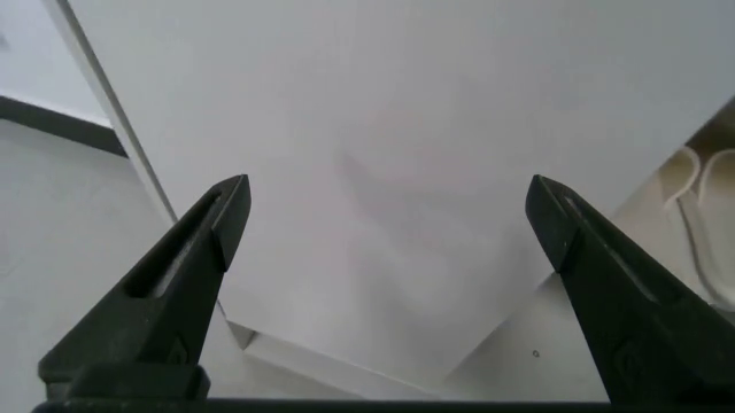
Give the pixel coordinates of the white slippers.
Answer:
(706, 201)

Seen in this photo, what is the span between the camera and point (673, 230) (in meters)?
0.286
